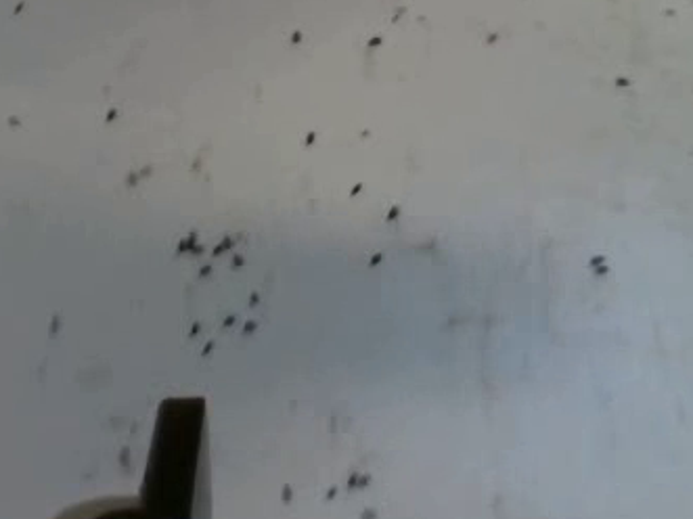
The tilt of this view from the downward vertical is 16 degrees.
